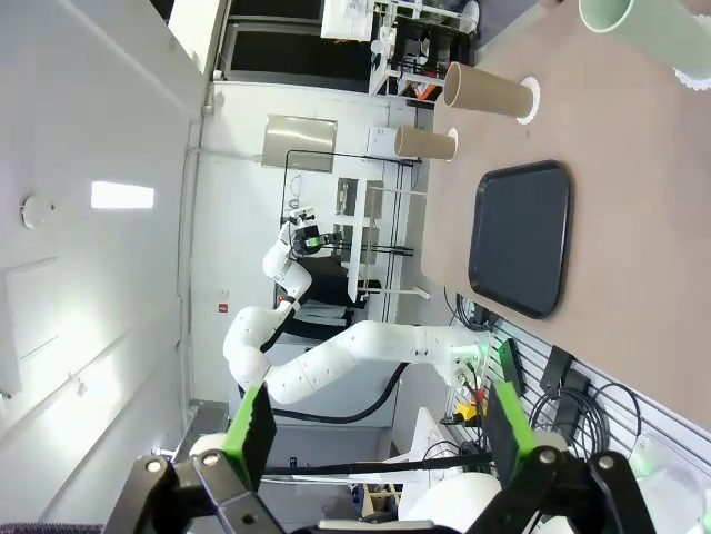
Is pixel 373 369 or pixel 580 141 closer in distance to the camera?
pixel 580 141

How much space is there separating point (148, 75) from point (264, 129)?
1702 millimetres

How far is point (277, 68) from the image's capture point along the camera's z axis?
13.874 ft

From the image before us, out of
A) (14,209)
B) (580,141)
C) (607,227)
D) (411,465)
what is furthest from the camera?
(14,209)

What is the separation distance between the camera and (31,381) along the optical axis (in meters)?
1.621

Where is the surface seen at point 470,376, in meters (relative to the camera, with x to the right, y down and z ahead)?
(0.329, 0.290, 1.086)

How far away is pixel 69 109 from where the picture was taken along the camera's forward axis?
180.9 centimetres

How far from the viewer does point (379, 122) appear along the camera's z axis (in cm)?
435.3

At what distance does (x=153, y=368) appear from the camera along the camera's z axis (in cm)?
349.0

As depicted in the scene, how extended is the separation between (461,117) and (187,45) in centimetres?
408.2

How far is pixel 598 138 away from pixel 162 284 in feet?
12.808

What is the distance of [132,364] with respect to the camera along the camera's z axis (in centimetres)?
293.9

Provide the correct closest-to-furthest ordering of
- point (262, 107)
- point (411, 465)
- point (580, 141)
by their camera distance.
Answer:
1. point (580, 141)
2. point (411, 465)
3. point (262, 107)

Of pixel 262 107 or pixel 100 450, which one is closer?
pixel 100 450

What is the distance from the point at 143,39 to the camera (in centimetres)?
249.4

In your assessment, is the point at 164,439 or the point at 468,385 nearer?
the point at 468,385

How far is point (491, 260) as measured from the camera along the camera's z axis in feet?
2.647

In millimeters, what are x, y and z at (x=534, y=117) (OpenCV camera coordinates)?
(332, -294, 647)

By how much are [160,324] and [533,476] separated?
4023mm

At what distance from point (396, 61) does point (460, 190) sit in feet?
7.921

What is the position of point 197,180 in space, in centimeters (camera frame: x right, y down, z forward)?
(-185.4, -110.6, 430.1)

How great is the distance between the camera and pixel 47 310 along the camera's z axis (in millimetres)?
1805

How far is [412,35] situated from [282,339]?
3.299 metres
